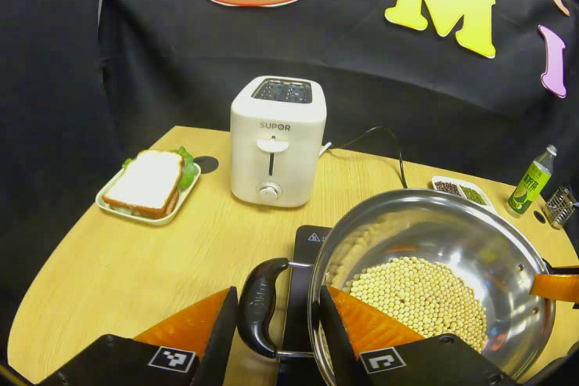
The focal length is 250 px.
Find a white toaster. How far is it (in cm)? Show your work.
Location: (278, 105)
Edges: (231, 136), (321, 146)
Apparent size = √((321 − 231)² + (146 − 136)²) = 91 px
Physical size ≈ 11.1 cm
Depth = focal length × physical size ÷ apparent size = 250 × 11.1 ÷ 91 = 30.5 cm
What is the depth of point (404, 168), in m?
0.505
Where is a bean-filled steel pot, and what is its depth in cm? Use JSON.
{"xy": [411, 222], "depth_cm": 23.1}
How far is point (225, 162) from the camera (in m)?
0.441
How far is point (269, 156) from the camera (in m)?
0.297
